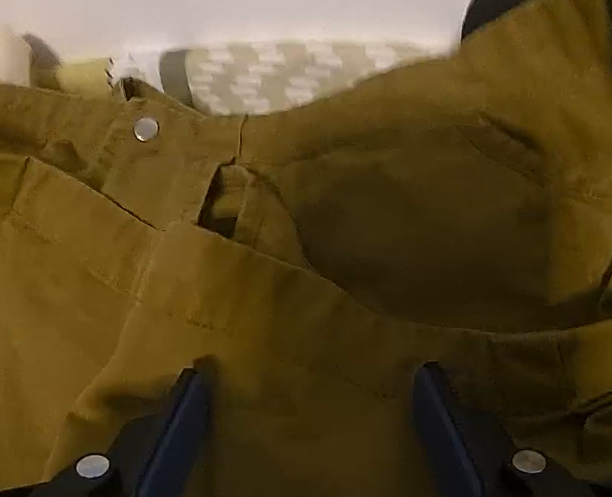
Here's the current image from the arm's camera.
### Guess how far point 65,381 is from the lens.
Approx. 14.2cm.

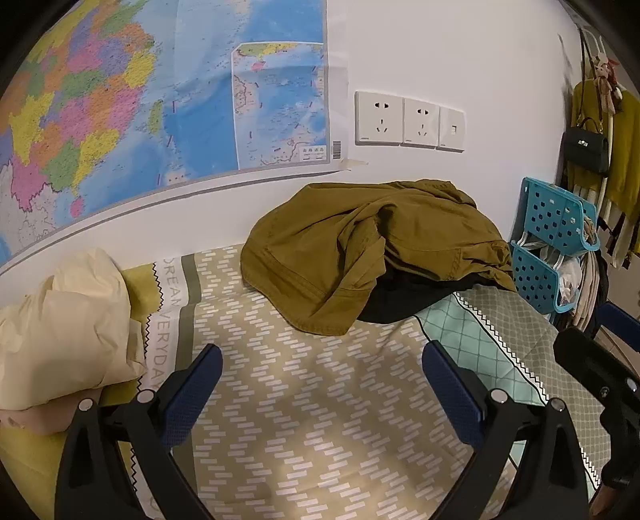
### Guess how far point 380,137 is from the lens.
Approx. 33.8cm.

